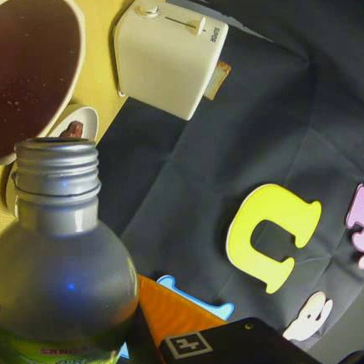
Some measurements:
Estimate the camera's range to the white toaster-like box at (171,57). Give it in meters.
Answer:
0.366 m
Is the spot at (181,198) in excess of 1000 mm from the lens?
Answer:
No
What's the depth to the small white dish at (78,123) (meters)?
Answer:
0.368 m
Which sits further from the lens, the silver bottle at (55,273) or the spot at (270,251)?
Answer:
The spot at (270,251)
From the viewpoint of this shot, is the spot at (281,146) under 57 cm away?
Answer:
No
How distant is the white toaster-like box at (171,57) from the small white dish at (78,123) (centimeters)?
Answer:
18.1 cm
